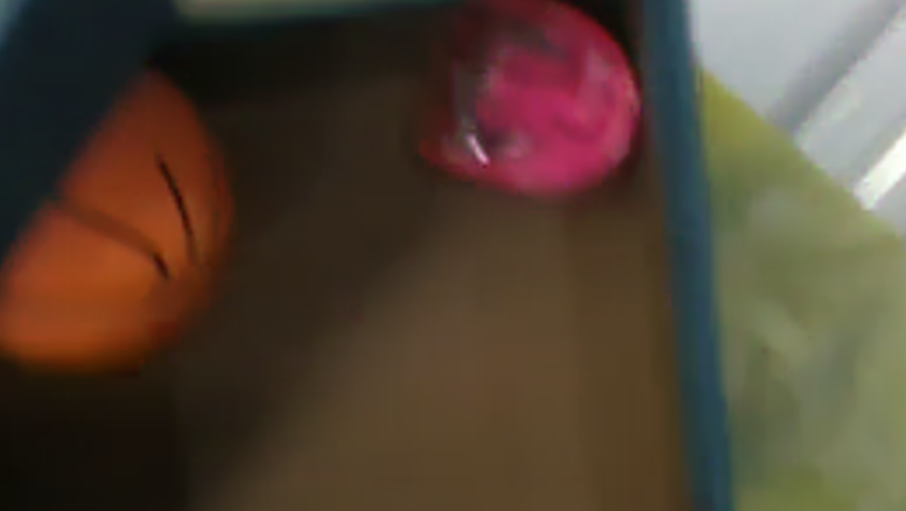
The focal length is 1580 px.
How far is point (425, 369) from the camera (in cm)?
35.0
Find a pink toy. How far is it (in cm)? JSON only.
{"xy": [533, 131], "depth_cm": 32.3}
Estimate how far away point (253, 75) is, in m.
0.34
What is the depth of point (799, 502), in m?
0.36
